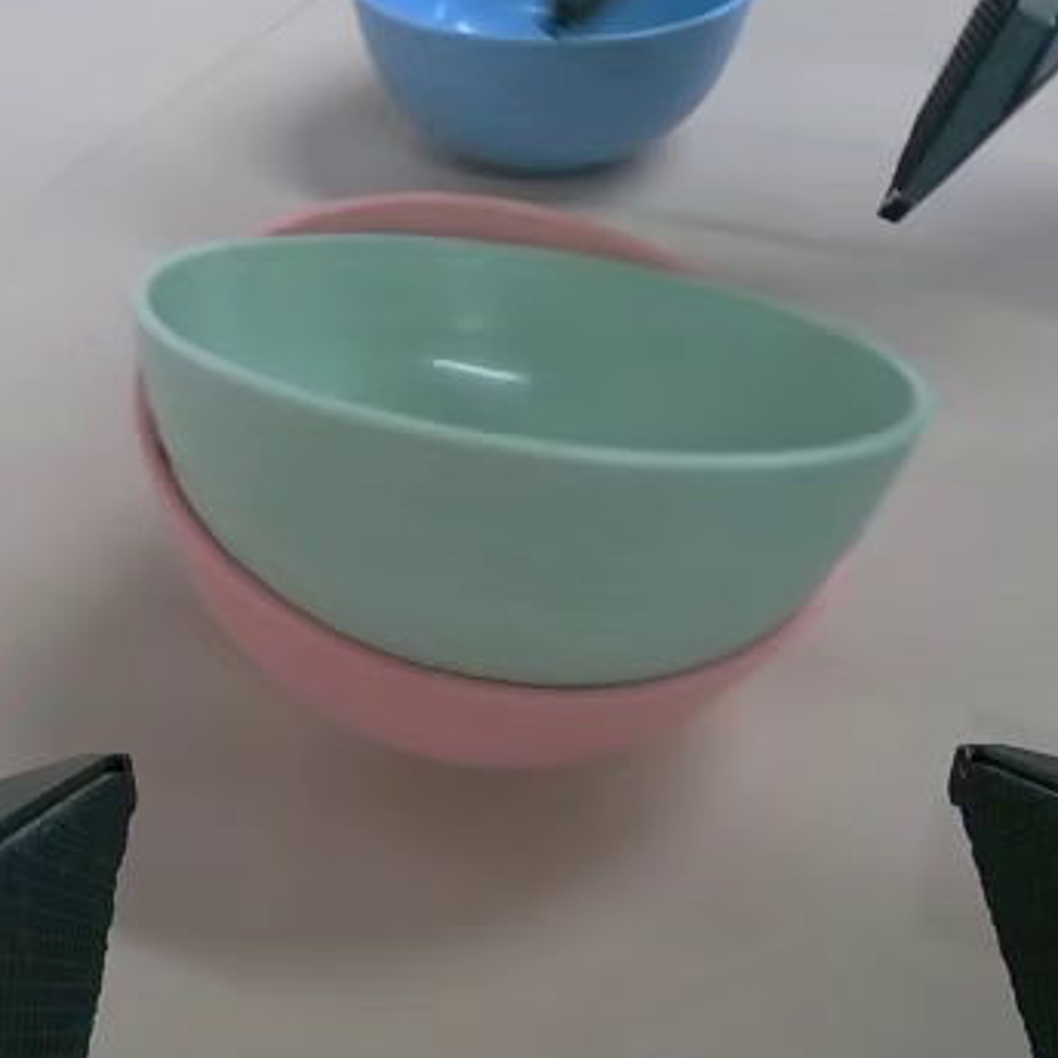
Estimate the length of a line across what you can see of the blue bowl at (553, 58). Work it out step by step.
Physical span ≈ 10.9 cm
Edges: (370, 58), (727, 58)
Span in the image = 727 - 370 = 357 px
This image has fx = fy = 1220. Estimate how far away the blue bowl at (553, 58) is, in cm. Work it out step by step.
Distance = focal length * physical span / span in the image = 1220 * 10.9 / 357 = 37.2 cm
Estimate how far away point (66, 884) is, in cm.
8.4
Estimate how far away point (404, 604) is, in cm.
17.7
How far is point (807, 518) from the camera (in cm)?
17.7
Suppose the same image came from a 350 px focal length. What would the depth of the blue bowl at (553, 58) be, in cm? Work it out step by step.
Distance = focal length * physical span / span in the image = 350 * 10.9 / 357 = 10.7 cm
